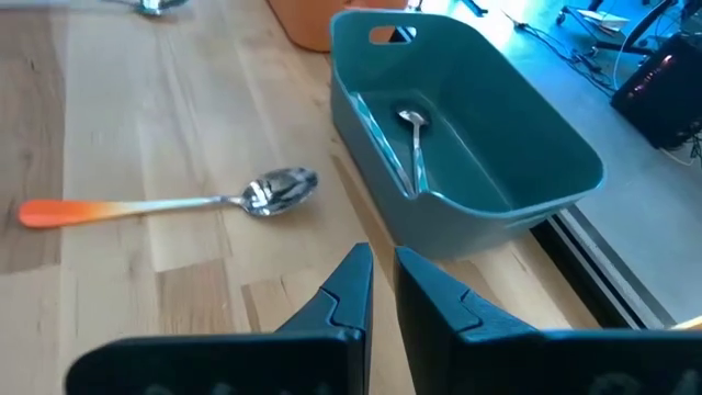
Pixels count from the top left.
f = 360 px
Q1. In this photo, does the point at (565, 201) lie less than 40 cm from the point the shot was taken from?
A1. Yes.

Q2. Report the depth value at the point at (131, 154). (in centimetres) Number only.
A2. 25

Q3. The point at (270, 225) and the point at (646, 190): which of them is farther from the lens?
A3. point at (646, 190)

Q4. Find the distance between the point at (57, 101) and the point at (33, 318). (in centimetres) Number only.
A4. 16

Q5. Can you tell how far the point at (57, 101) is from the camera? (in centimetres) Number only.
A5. 26

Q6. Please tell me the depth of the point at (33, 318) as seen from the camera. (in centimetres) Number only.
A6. 17

